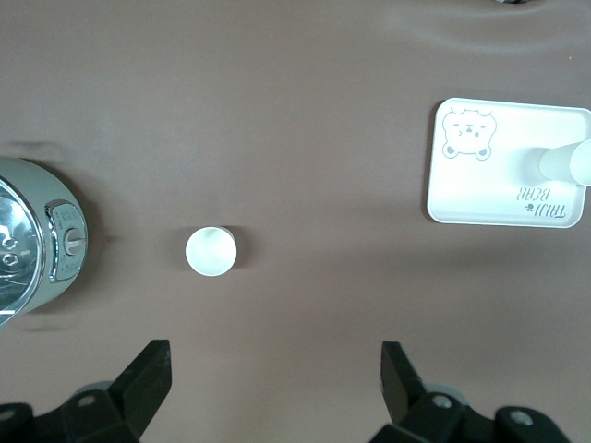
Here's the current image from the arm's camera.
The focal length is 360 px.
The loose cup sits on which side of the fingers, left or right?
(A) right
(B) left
B
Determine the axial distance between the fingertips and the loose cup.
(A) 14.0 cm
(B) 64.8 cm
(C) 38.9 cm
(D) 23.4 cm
C
